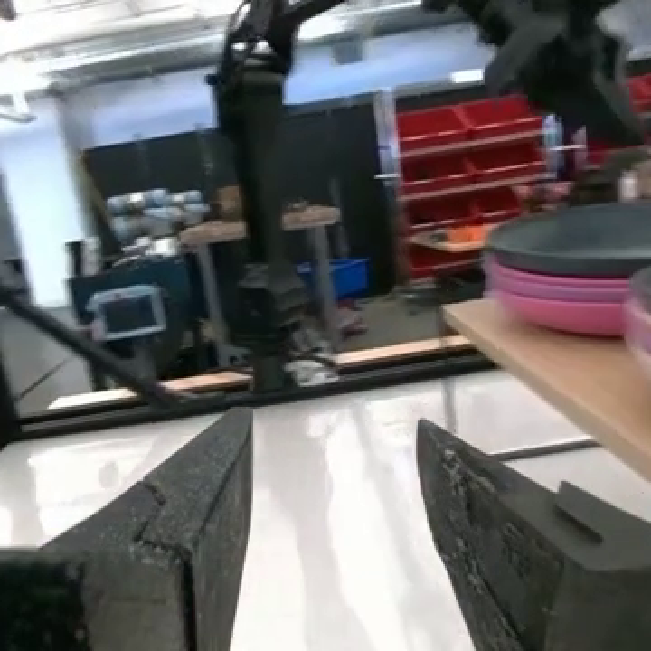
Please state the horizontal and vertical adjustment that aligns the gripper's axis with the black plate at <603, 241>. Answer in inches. Right by 8.9in / down by 1.2in
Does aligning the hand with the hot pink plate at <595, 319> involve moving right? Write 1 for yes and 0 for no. 1
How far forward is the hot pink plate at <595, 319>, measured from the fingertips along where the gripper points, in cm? 20.0cm
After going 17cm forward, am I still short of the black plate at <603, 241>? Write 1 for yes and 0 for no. 1
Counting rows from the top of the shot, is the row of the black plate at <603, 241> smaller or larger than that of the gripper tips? Smaller
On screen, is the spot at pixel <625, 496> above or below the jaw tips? Below
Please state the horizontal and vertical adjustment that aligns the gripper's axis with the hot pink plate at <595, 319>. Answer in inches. Right by 6.4in / down by 1.9in
